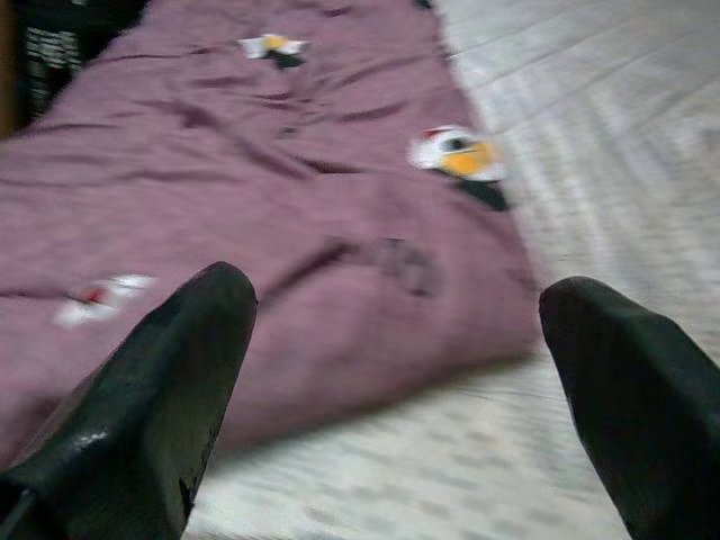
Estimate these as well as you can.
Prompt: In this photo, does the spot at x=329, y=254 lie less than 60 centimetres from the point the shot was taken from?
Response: yes

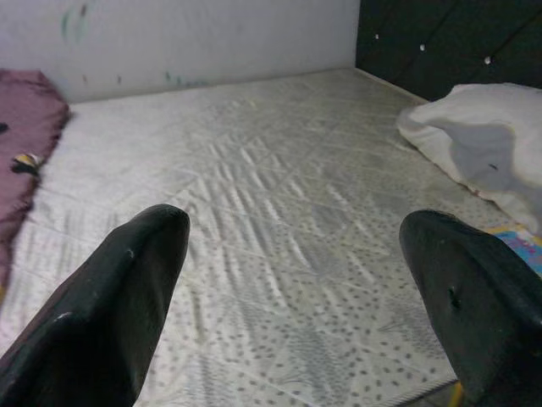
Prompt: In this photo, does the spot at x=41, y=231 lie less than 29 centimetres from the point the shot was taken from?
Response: no

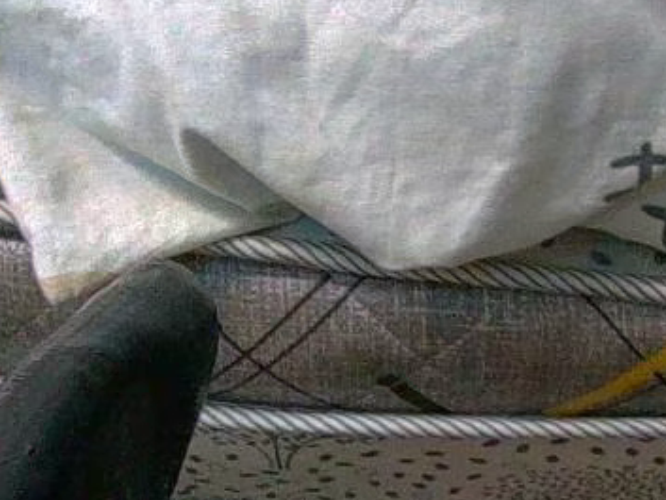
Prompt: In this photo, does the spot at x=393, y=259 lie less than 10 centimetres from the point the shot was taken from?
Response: no

